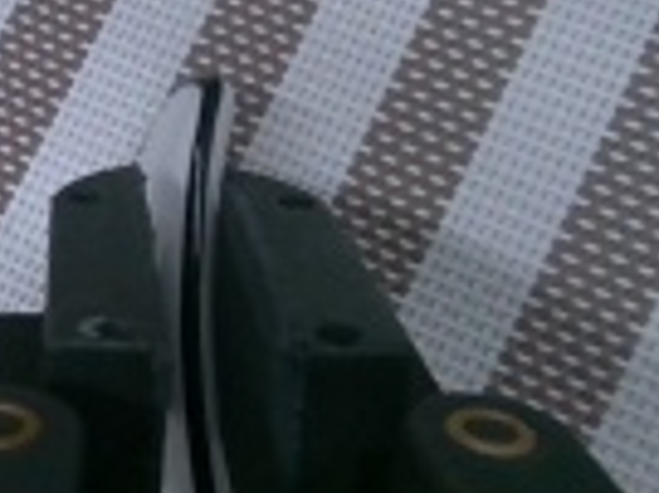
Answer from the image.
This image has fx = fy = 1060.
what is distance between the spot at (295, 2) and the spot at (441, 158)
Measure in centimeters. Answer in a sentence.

They're about 2.5 cm apart.

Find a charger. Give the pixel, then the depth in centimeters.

This image doesn't seem to have a charger in it.

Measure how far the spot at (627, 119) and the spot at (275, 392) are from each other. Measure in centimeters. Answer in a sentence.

It comes to 6.4 cm.

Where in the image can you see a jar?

I don't see the jar anywhere in the frame.

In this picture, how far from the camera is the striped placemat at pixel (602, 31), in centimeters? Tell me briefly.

Maybe 12.5 cm.

